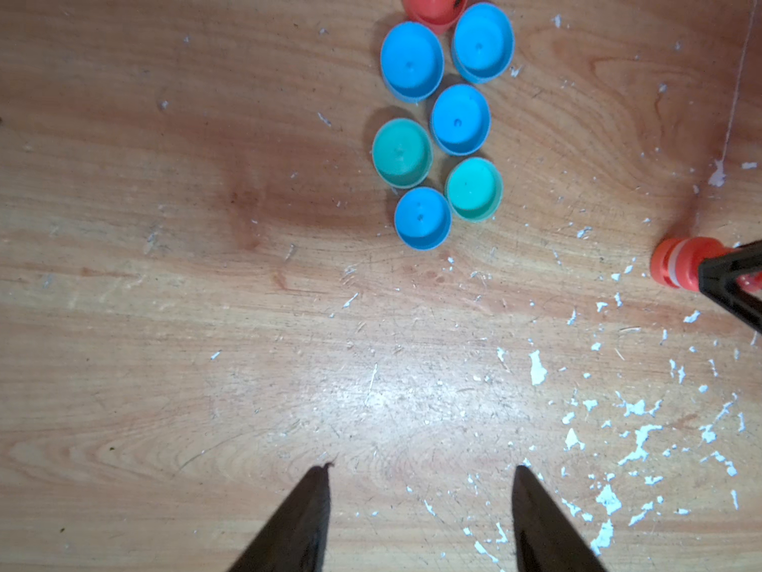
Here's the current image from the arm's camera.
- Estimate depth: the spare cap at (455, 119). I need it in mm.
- Approximately 152 mm
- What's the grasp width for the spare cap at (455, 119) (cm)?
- Approximately 2.7 cm
